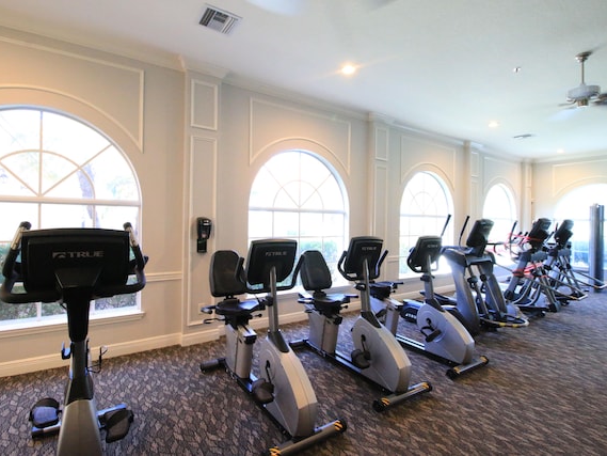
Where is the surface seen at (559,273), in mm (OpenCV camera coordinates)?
(4714, 846, 5918)

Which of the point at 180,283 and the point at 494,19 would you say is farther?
the point at 180,283

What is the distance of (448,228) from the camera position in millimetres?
6684

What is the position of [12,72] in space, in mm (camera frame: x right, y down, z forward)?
(-2550, -1362, 2766)

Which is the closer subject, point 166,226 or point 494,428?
point 494,428

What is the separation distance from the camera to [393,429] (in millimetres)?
2191

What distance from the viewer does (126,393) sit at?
257cm

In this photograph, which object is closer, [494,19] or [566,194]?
[494,19]

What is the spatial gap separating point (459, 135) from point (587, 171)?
3.86 m

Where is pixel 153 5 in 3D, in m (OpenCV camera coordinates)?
(-1.22, -1.79, 2.57)

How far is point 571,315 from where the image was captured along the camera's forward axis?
5019 mm

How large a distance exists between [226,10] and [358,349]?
309cm

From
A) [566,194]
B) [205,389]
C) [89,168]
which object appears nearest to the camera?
[205,389]

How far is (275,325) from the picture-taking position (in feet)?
7.75

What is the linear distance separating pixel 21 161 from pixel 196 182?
1550 millimetres

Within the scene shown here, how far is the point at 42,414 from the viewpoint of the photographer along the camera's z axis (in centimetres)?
188

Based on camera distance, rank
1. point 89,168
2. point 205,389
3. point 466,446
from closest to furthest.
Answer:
point 466,446, point 205,389, point 89,168

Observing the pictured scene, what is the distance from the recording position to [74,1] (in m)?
2.53

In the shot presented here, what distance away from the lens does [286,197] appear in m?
4.56

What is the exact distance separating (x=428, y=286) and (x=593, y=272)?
589cm

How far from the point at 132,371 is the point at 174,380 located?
0.46 m

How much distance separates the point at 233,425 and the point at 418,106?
15.3ft

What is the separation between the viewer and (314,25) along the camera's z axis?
281 cm
